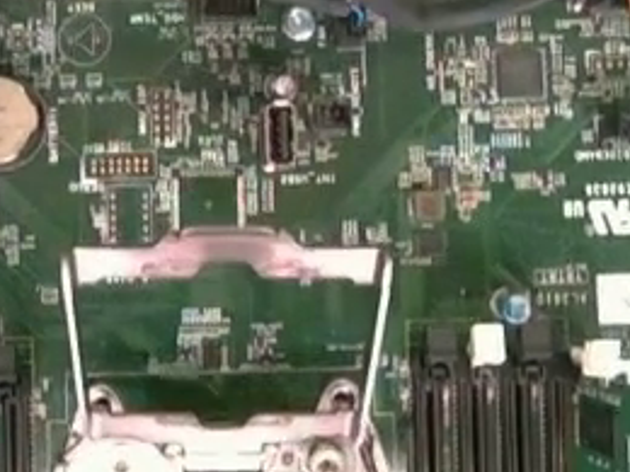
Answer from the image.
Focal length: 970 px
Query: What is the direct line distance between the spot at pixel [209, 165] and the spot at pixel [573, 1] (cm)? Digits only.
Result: 9.4
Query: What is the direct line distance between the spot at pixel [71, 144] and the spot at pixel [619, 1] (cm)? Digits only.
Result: 12.7
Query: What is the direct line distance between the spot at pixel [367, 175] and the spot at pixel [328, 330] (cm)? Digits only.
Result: 3.7
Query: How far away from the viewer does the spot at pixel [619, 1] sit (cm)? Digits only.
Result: 21.8
